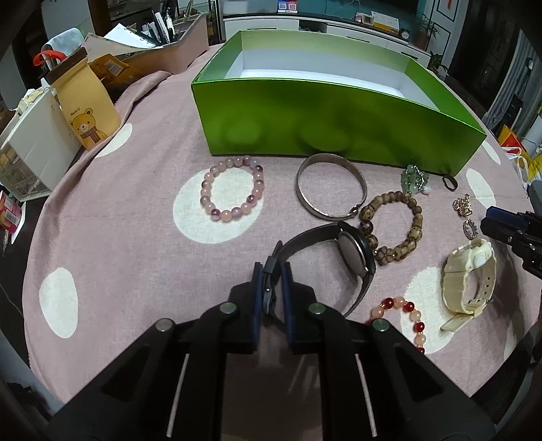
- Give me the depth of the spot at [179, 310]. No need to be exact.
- 0.11 m
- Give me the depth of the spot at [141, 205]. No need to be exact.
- 0.15 m
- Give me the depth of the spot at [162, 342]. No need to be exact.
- 0.05 m
